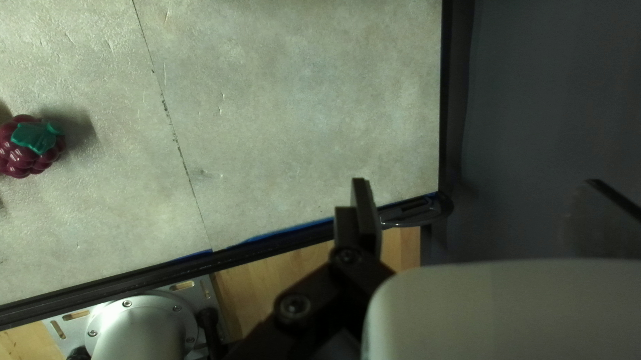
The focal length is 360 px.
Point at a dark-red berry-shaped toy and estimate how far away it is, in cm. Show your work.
Location: (32, 136)
Opposite edges: (32, 116), (32, 174)
Size in the image = 174 - 116 = 58 px
True size ~ 5.1 cm
Depth = focal length * true size / size in the image = 360 * 5.1 / 58 = 31.7 cm
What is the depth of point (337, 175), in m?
0.438
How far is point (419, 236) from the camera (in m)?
0.521
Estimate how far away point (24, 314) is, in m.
0.388
